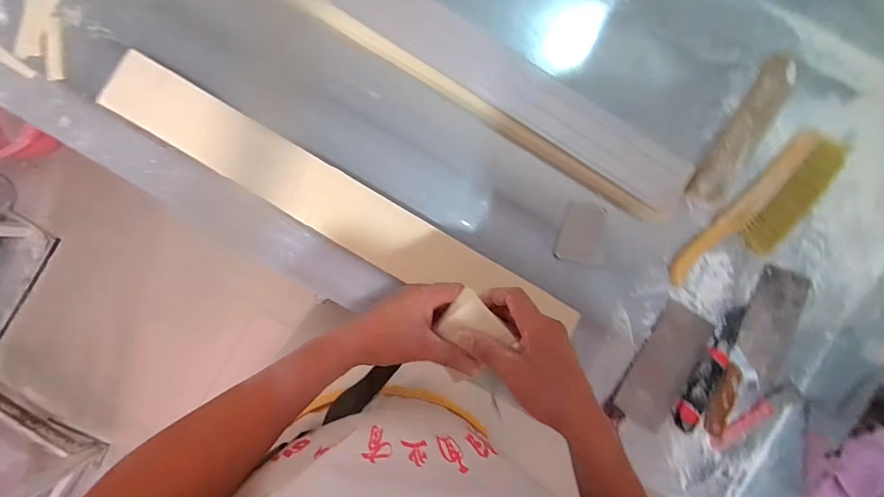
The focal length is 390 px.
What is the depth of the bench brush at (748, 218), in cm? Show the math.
Edges: (679, 286), (829, 139)
Actual span across the view ≈ 33.1 cm
Span in pixels = sqrt((829 - 679)^2 + (286 - 139)^2) = 210 px
Depth = focal length * actual span / span in pixels = 390 * 33.1 / 210 = 61.5 cm
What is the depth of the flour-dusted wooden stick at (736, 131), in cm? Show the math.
Edges: (792, 56), (696, 204)
Actual span across the view ≈ 28.6 cm
Span in pixels = sqrt((792 - 696)^2 + (204 - 56)^2) = 176 px
Depth = focal length * actual span / span in pixels = 390 * 28.6 / 176 = 63.4 cm
